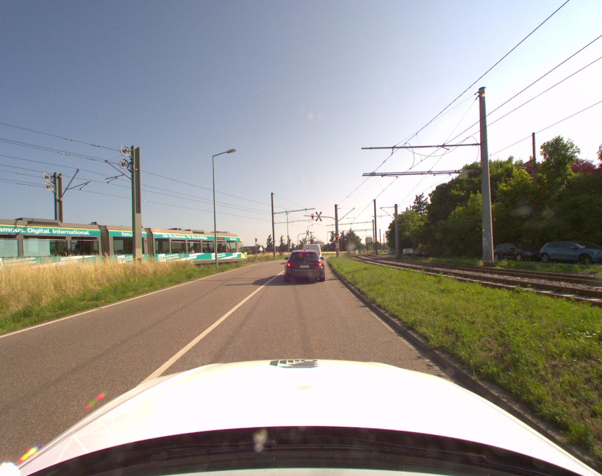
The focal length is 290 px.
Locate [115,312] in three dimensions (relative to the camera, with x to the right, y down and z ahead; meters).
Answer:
(-4.76, 1.88, 7.22)

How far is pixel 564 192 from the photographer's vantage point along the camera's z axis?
73.9 ft

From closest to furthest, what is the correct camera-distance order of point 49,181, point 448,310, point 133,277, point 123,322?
point 448,310, point 123,322, point 133,277, point 49,181

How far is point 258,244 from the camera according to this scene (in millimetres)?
41610

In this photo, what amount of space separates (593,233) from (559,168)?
5.30 m

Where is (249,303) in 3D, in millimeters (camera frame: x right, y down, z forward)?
(-1479, 1836, 8197)

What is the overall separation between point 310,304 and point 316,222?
2986 centimetres

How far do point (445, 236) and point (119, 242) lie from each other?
37575 millimetres

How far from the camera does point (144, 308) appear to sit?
7611mm

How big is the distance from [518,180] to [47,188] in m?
37.0

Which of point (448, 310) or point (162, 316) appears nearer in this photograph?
point (448, 310)

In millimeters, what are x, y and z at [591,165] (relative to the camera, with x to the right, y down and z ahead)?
(27127, -6669, 28849)

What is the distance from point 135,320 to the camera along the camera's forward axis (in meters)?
6.31

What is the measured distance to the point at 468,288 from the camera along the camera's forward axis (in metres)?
6.88

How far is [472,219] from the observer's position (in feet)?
110

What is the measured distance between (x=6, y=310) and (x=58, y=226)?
1276 cm

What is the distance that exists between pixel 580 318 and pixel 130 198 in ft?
59.7

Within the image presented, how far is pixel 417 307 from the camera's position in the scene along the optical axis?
19.9ft

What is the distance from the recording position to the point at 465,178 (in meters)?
40.9

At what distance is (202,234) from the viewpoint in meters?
27.7

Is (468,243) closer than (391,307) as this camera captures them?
No

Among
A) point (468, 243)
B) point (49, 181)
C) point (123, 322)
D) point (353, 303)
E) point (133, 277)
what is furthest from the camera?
point (468, 243)

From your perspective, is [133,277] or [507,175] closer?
[133,277]
